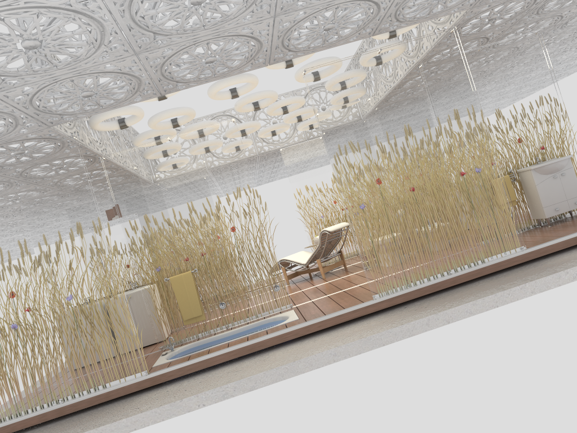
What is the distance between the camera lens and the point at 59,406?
5.09 metres

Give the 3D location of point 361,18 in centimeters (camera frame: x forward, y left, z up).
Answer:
(497, -73, 197)

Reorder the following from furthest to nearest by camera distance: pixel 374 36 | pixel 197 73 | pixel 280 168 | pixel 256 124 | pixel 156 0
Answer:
pixel 280 168 > pixel 256 124 > pixel 374 36 > pixel 197 73 > pixel 156 0

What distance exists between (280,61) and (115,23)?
226cm

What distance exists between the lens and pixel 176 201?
6.48 metres

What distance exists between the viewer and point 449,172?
549 cm

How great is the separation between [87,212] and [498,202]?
443cm

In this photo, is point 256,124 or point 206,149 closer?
point 206,149

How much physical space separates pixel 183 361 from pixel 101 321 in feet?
3.09

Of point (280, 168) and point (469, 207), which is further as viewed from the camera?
point (280, 168)

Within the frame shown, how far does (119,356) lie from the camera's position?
5140 millimetres

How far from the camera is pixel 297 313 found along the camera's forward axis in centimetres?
605

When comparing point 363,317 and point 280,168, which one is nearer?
point 363,317

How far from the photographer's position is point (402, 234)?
542 centimetres

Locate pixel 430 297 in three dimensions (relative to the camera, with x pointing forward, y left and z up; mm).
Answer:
(5462, -1549, -884)

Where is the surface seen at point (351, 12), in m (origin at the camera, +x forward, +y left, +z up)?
(5.59, -0.70, 2.29)

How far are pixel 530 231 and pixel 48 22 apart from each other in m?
6.40

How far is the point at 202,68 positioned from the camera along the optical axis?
4.97 m

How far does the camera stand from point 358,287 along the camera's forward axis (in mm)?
6531

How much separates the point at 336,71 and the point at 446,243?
222cm

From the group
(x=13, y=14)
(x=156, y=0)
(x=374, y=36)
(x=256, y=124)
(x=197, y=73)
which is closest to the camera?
(x=13, y=14)

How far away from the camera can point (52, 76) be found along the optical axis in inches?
162

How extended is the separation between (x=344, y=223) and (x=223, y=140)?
292 centimetres
